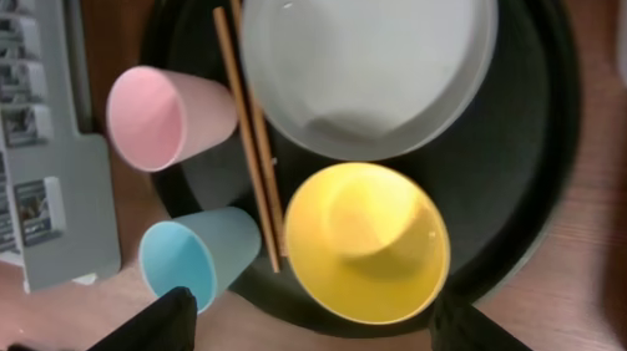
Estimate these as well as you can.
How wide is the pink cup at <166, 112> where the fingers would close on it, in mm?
95 millimetres
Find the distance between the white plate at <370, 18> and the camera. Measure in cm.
29.9 centimetres
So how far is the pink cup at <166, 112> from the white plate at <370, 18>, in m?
0.180 metres
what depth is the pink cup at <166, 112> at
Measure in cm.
33.5 centimetres
